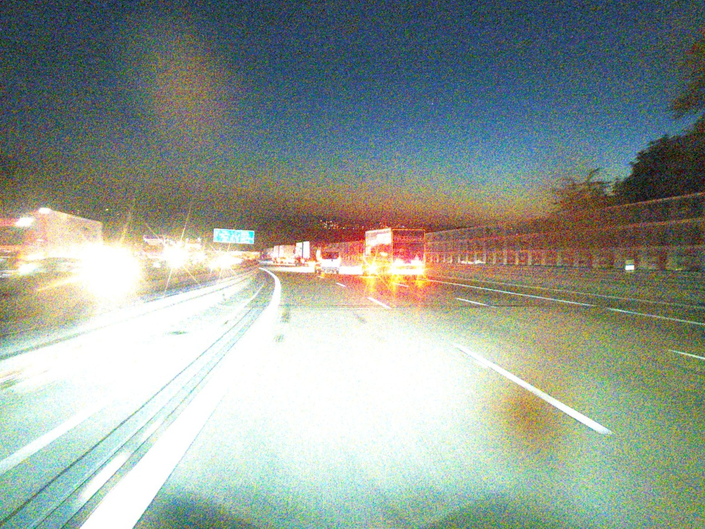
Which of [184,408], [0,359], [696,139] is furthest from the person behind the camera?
[696,139]

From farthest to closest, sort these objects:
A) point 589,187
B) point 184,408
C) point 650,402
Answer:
1. point 589,187
2. point 650,402
3. point 184,408

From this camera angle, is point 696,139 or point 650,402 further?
point 696,139

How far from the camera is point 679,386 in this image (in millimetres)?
9437

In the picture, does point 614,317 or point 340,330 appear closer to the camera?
point 340,330

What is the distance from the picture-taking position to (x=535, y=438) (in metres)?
6.53

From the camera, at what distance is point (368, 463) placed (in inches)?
226

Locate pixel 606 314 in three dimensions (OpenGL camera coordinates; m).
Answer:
(7.93, -1.49, -22.98)

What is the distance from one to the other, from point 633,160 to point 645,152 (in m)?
1.10

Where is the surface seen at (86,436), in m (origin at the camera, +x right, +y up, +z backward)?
(-2.36, -1.46, -6.46)

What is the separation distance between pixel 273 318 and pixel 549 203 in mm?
35975

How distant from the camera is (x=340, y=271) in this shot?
2748 inches

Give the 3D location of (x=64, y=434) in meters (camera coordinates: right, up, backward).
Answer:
(-2.50, -1.41, -6.30)

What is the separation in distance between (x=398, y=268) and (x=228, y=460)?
157ft

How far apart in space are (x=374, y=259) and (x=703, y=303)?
120ft

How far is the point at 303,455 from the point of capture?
591 cm

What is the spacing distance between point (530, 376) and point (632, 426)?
3.06m

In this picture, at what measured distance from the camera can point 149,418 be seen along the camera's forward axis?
7.35 meters

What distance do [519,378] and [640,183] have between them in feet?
175

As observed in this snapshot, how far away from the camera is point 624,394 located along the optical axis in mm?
8893

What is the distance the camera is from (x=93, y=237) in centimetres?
5133

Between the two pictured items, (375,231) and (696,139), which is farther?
(375,231)

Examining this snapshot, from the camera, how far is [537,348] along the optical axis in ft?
44.6
